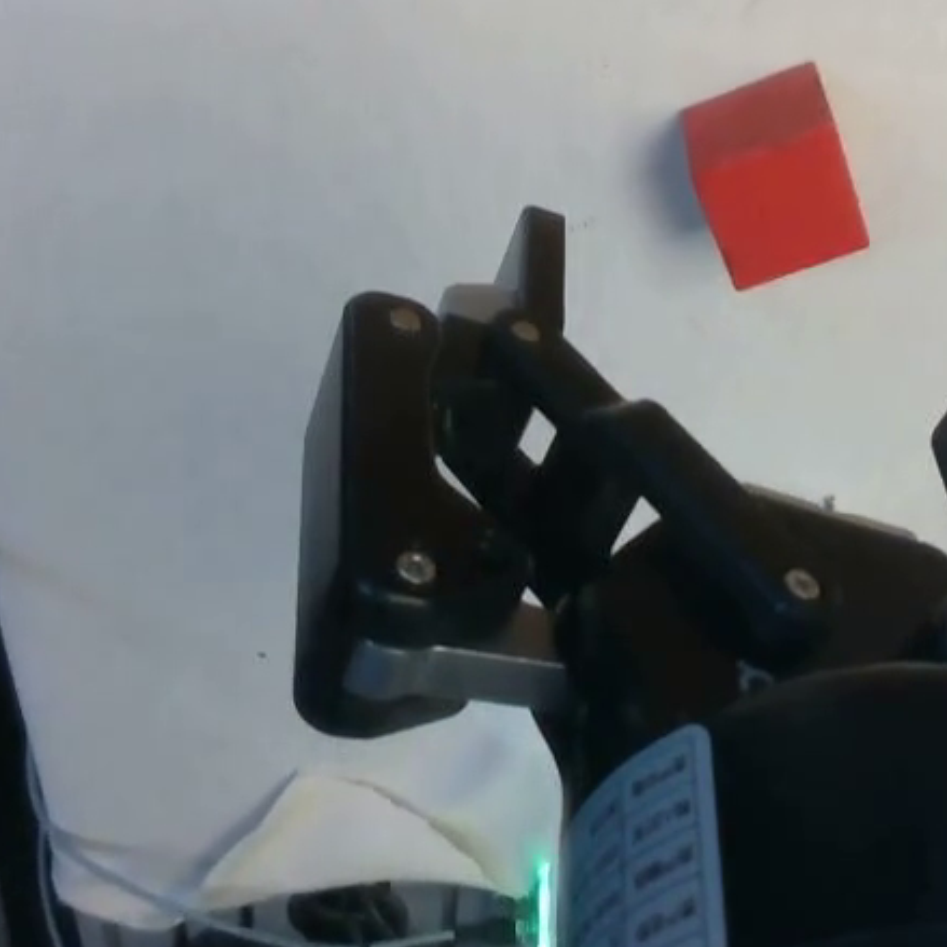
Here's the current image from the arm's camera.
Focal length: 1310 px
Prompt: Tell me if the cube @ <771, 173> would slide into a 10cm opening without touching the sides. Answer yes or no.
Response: Yes

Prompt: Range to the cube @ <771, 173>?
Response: 43.2cm

